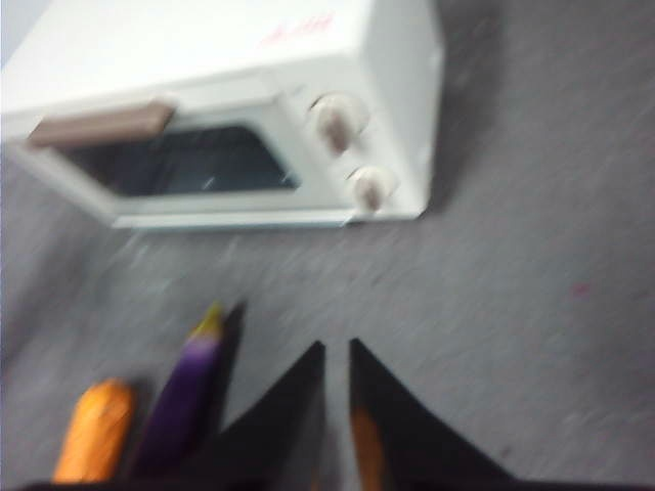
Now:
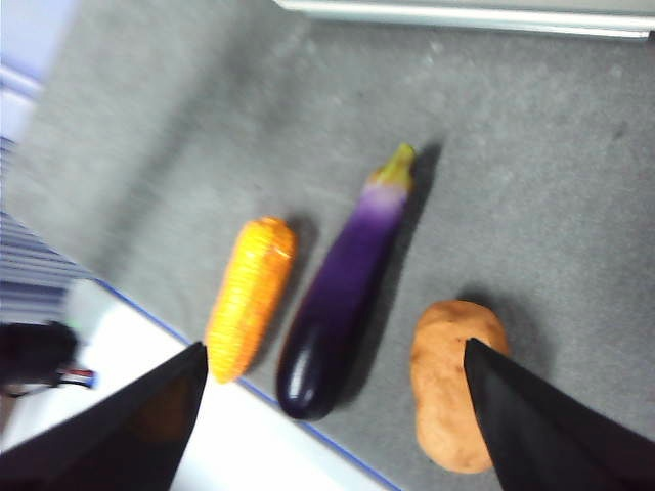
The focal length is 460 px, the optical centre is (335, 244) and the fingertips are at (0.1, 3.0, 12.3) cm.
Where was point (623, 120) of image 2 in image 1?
[352, 270]
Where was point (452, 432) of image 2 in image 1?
out of view
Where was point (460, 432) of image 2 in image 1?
out of view
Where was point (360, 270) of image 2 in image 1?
[185, 405]
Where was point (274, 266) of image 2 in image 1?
[112, 423]
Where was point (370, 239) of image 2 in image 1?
[193, 380]
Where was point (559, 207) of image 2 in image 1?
[325, 331]
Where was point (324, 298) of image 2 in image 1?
[156, 435]
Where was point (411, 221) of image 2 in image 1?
[229, 361]
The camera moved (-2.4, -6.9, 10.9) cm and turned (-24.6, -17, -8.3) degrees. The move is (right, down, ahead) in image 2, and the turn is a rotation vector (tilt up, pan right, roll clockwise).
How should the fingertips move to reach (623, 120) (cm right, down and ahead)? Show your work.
Same point in image 1: (352, 270)
Lens distortion: small
With the camera's turn undone = (352, 270) rotated by (24.6, 17, 8.3) degrees = (514, 72)
Disparity in x = 514 - 623 = -109 px
Pixels from centre = 514 - 335 = 179 px
Depth = (focal length * move right - pixels from centre * move ahead) / disparity = (460 * (-2.4) - 179 * 10.9) / (-109) = (-1104 - 1951.1) / (-109) = -3055.1 / (-109) = 28.0 cm
Right of the camera = (x - centre x) * depth / focal length = (623 - 335) * 28.0 / 460 = 17.5 cm
Down from the camera = (y - centre y) * depth / focal length = (120 - 244) * 28.0 / 460 = -7.5 cm
Offset = (right, down, depth) - fingertips = (17.5, -7.5, 28.0) - (0.1, 3.0, 12.3) = (17.4, -10.5, 15.7) cm
Between the fingers? no
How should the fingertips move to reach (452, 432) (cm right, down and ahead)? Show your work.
Same point in image 1: out of view, so can't triangulate
Estimated depth ~ 23.9 cm
Right of the camera = (x - centre x) * depth / focal length = (452 - 335) * 23.9 / 460 = 6.1 cm
Down from the camera = (y - centre y) * depth / focal length = (432 - 244) * 23.9 / 460 = 9.8 cm
Offset = (right, down, depth) - fingertips = (6.1, 9.8, 23.9) - (0.1, 3.0, 12.3) = (6.0, 6.8, 11.6) cm
Between the fingers? no
